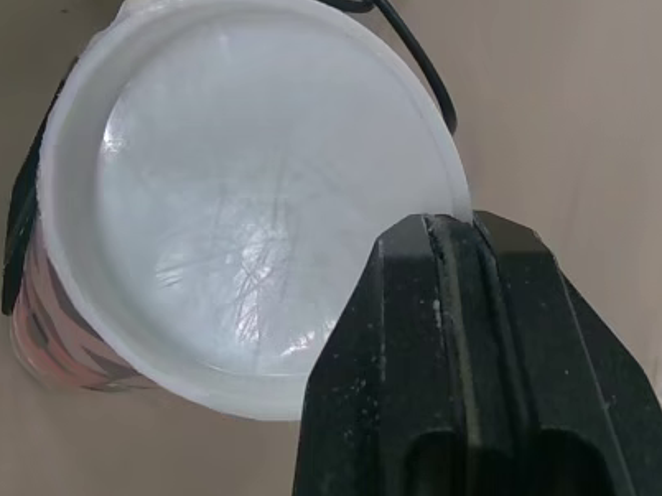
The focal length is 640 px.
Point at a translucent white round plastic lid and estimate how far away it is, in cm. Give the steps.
Pixel: (241, 137)
Opposite edges: (102, 336), (366, 31)
Apparent size = √((366 - 102)² + (336 - 31)²) = 403 px
Real size ≈ 6.3 cm
Depth = focal length · real size / apparent size = 640 · 6.3 / 403 = 10.0 cm
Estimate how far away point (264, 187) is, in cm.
10.8
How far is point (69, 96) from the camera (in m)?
0.095
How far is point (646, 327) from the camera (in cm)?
40.5
